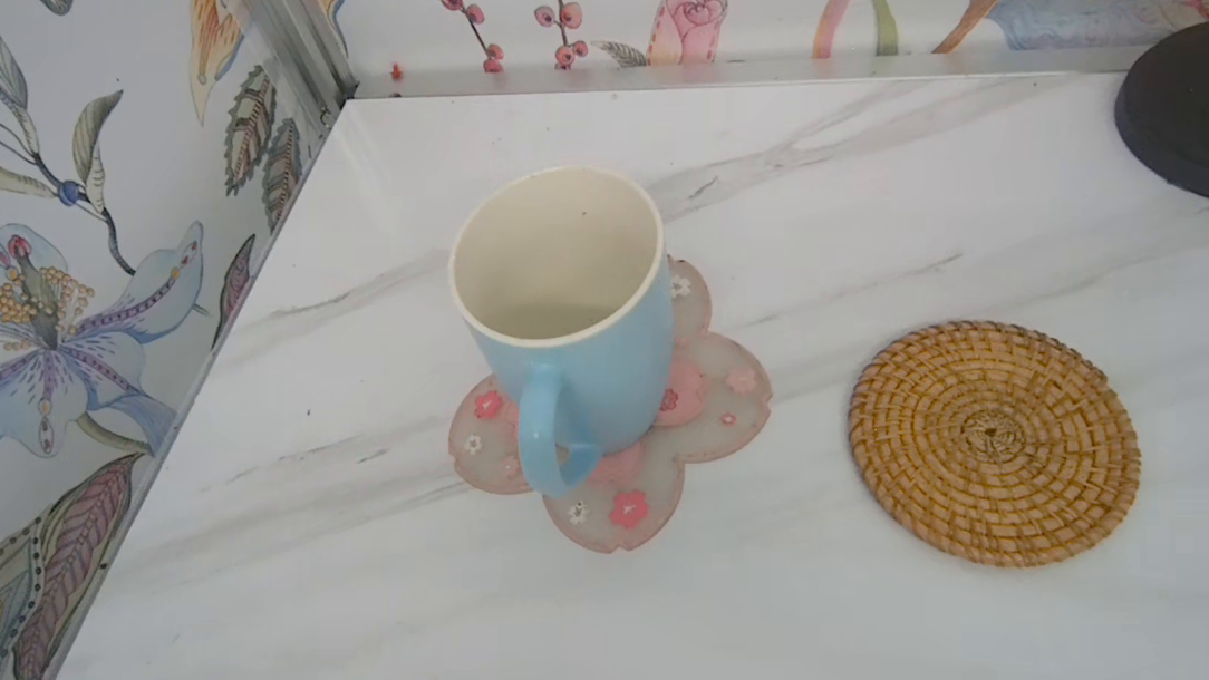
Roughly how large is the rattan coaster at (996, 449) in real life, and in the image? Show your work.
Actual size ≈ 10.4 cm
Edge pixels: (990, 563), (999, 323)
Size in pixels = sqrt((999 - 990)^2 + (563 - 323)^2) = 240 px
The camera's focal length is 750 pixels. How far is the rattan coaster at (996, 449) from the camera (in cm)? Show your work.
Depth = focal length * actual size / size in pixels = 750 * 10.4 / 240 = 32.5 cm
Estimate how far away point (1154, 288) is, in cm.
33.6
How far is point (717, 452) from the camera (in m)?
0.341
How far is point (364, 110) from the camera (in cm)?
53.6
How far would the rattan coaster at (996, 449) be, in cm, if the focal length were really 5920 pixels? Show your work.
Depth = focal length * actual size / size in pixels = 5920 * 10.4 / 240 = 256.5 cm
